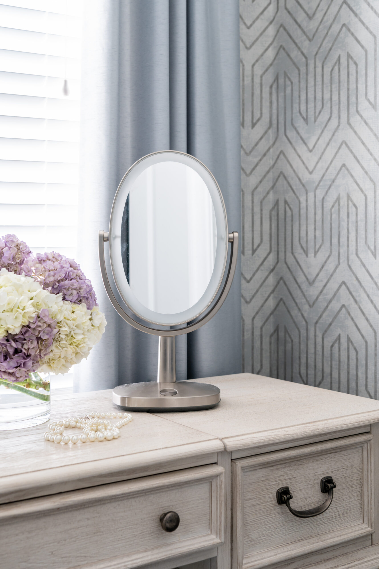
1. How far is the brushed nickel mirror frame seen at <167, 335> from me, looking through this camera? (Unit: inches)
48.7 in
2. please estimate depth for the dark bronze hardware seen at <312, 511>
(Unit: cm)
108.7 cm
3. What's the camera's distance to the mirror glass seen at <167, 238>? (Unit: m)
1.247 m
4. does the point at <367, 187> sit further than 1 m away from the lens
yes
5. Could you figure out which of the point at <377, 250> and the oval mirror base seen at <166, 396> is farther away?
the point at <377, 250>
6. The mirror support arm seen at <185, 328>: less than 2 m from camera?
yes
